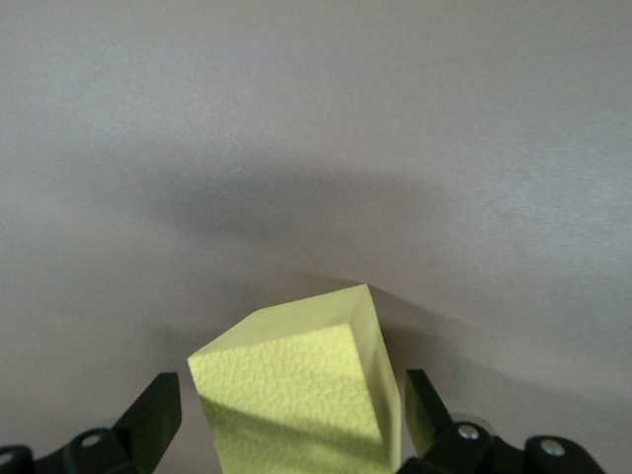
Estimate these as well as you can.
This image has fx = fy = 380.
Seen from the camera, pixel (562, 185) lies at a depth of 155 millimeters.
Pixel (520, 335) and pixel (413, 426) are 66 millimeters apart.
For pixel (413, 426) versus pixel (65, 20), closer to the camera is pixel (413, 426).
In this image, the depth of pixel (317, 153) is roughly 177 millimeters.
